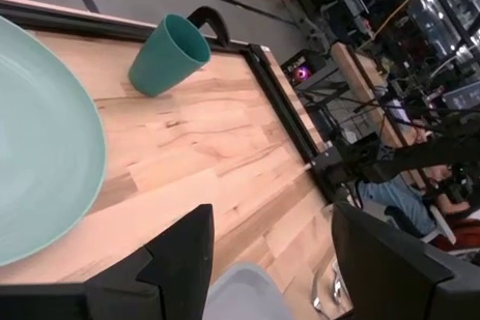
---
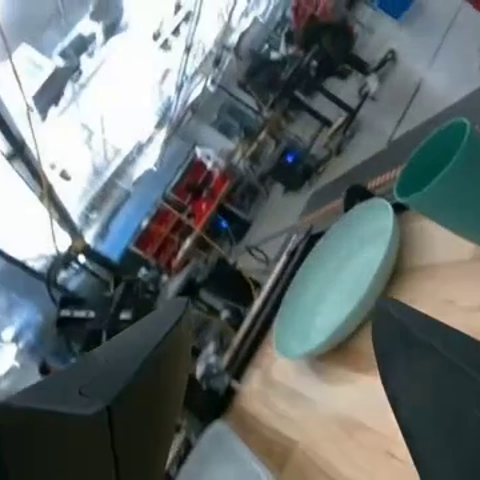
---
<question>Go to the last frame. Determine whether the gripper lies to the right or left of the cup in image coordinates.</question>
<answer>left</answer>
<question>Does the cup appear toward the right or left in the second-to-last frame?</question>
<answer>left</answer>
